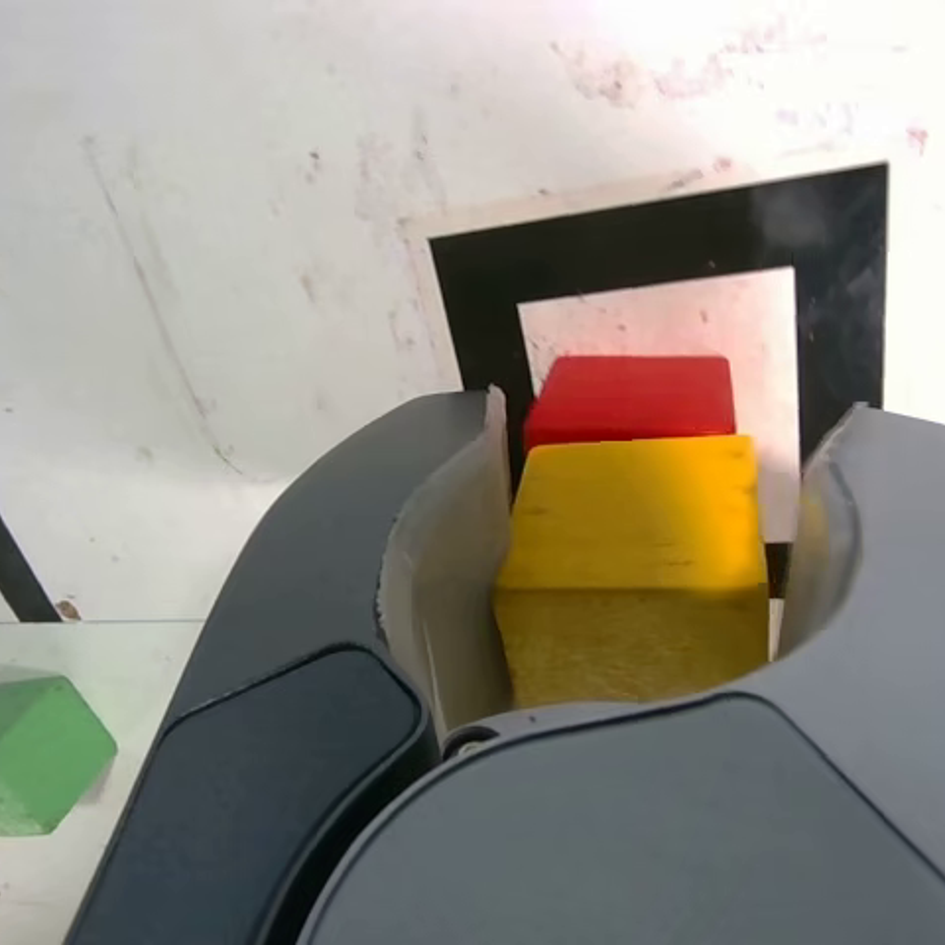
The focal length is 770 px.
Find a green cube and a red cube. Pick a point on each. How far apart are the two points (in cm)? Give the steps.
Green cube: at (26, 749), depth ≈ 27.0 cm
Red cube: at (595, 398), depth ≈ 15.9 cm
Gap across the image ≈ 22.0 cm
Depth gap = 27.0 − 15.9 = 11.1 cm
Total distance = √(gap across the image² + depth gap²) = √(22.0² + 11.1²) = 24.6 cm
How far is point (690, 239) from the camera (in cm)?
16.6
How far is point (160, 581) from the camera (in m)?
0.25
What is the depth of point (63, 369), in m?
0.22
